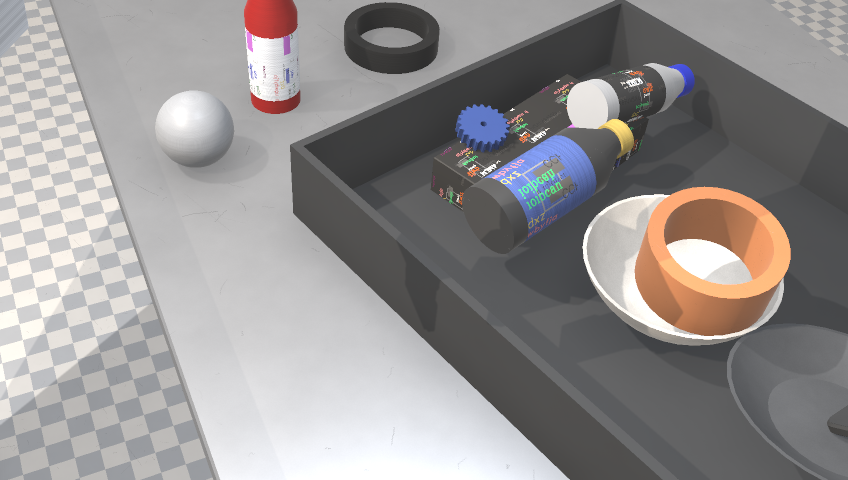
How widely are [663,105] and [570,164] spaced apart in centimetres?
17.2

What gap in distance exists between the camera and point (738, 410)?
2.185ft

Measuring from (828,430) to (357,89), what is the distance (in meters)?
0.529

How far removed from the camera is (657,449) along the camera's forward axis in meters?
0.638

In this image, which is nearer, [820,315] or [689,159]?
[820,315]

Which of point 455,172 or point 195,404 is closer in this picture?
point 195,404

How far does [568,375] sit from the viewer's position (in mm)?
679

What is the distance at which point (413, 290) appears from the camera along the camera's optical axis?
67.7 cm

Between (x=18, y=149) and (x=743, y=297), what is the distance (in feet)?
6.377

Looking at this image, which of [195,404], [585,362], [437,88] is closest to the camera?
[195,404]

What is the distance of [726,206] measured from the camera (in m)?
0.674

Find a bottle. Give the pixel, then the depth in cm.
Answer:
[628,94], 78.9 cm

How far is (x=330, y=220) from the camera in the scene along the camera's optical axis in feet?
2.413

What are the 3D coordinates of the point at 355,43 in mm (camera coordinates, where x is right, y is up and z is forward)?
(-69, 198, 934)

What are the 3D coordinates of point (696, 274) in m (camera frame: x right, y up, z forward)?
(0.220, -0.028, 0.749)

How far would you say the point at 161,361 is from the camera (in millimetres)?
1753

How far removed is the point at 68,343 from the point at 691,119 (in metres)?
1.313

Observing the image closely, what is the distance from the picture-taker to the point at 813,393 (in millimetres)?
648
